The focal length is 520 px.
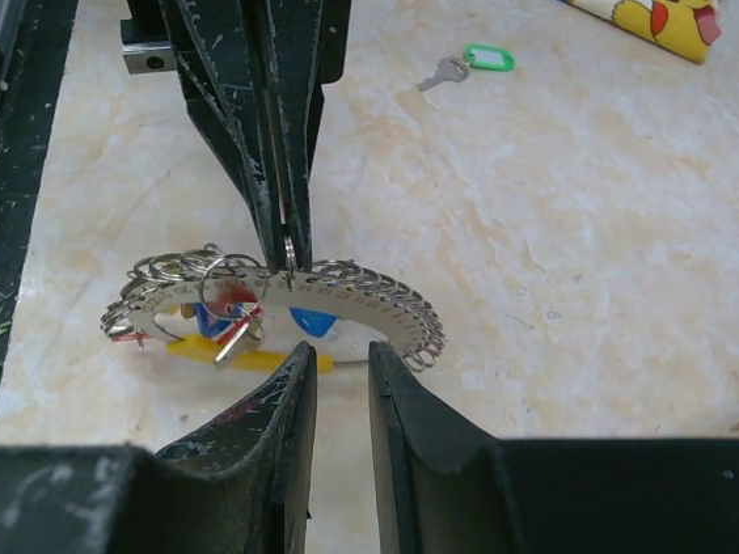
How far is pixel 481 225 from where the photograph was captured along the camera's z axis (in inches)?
13.86

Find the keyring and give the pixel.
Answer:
(333,295)

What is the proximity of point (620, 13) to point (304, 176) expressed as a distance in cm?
48.2

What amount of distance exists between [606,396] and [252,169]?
0.266 m

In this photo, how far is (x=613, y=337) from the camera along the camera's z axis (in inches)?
13.21

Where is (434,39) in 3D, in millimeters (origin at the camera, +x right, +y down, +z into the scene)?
(54, -199, 434)

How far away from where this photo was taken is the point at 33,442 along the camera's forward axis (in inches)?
9.10

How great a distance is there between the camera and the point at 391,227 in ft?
1.096

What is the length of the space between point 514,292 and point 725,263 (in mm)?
187

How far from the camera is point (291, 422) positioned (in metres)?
0.092

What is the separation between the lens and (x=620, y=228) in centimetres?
38.3

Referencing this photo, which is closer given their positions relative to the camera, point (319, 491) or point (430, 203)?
point (319, 491)

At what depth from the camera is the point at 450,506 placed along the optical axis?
0.154 feet

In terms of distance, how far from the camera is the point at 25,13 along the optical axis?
0.365m

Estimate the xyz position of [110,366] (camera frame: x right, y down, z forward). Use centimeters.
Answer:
(-13.1, 4.5, 25.4)

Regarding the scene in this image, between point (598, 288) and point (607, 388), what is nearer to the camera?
point (607, 388)

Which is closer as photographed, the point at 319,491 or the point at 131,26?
the point at 131,26

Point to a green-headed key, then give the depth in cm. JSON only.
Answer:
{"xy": [484, 58], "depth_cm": 42.9}

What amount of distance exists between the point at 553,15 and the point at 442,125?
20.9 centimetres
